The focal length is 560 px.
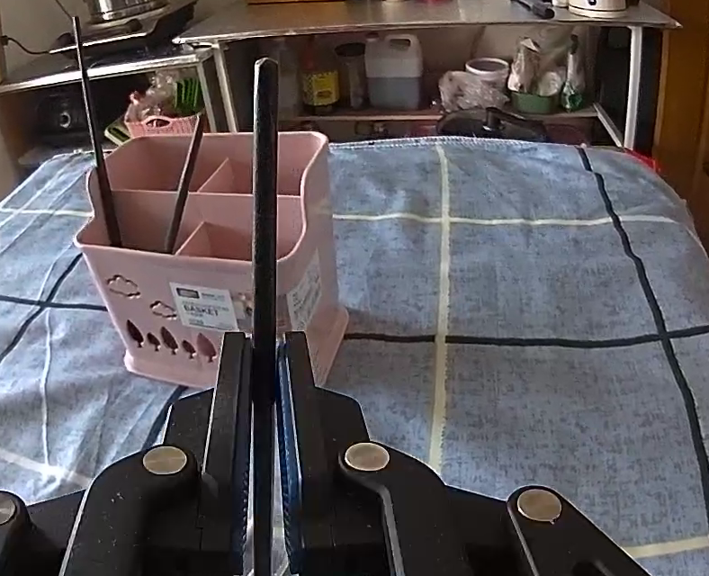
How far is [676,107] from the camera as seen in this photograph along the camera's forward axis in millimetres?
1212

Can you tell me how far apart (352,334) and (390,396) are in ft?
0.212

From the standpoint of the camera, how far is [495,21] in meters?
1.063

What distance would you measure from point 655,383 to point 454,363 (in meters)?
0.135

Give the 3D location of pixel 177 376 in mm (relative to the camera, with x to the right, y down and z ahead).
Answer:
(-116, 62, 356)

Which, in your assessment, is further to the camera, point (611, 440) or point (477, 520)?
point (611, 440)

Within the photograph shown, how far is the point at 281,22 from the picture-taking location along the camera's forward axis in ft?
3.980

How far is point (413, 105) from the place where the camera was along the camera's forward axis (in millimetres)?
1513

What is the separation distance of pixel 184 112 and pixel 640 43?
1.123 metres

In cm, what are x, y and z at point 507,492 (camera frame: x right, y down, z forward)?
(8.3, 10.9, 27.2)

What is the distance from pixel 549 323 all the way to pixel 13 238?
0.527 meters

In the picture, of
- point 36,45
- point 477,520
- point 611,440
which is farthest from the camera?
point 36,45

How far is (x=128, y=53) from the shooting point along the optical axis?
1.225m

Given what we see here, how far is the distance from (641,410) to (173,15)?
143.6cm

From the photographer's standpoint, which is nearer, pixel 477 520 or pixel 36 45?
pixel 477 520

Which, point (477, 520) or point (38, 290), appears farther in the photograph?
point (38, 290)

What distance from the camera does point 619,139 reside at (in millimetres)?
1261

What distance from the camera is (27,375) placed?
1.170 feet

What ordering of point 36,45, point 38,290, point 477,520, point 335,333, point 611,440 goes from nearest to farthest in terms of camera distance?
point 477,520 → point 611,440 → point 335,333 → point 38,290 → point 36,45

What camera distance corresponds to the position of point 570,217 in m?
0.474

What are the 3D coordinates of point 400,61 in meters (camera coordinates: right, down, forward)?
(0.143, -0.618, 1.446)

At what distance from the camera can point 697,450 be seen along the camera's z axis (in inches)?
10.55

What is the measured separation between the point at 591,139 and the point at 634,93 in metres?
0.331
